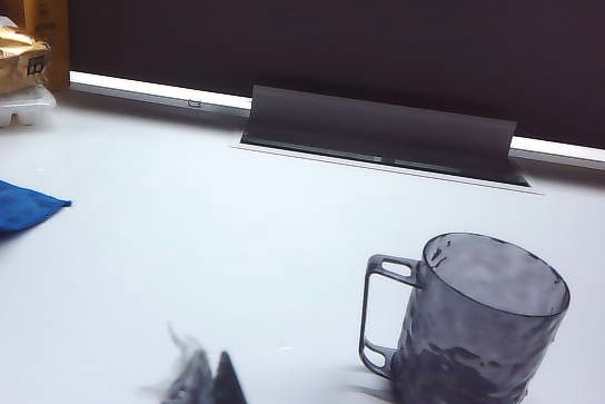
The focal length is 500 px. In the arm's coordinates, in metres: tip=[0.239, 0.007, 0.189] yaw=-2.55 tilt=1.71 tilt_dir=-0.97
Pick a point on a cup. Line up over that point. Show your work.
Cup: at (473, 336)
Where the gripper would land: below the image
Error right in the image ≈ 0.125 m
Error up in the image ≈ 0.134 m
Image right, in the arm's axes = (cos(yaw), sin(yaw)) = (cos(-2.55), sin(-2.55)) = (-0.830, -0.558)
Image up, in the arm's axes = (-sin(yaw), cos(yaw)) = (0.558, -0.830)
Move = error right × image right + error up × image up = 0.125 × (-0.830, -0.558) + 0.134 × (0.558, -0.830) = (-0.029, -0.181) m
New position = tip + move = (0.239, 0.007) + (-0.029, -0.181) = (0.210, -0.174) m
Distance to move = √((-0.029)² + (-0.181)²) = 0.183 m
Already lined up (within 0.02 m)? 0.183 ≥ 0.02, so no
